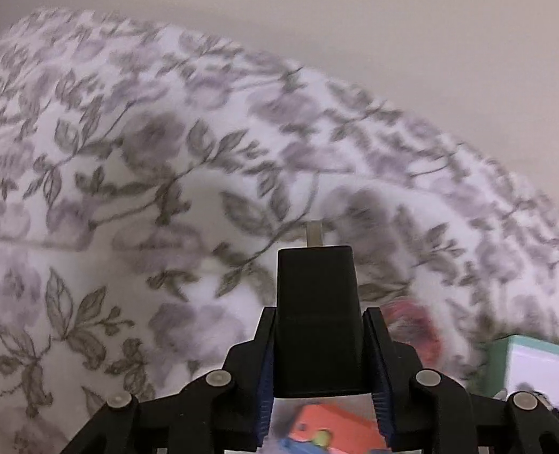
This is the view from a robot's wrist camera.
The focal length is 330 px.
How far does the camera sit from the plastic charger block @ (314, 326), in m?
0.101 meters
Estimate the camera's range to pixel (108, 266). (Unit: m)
0.224 meters
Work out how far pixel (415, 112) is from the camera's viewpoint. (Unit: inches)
14.6 inches
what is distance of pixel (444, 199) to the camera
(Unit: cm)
30.6 centimeters
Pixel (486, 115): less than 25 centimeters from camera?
No
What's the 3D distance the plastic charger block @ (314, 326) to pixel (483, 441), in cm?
6.2 centimeters
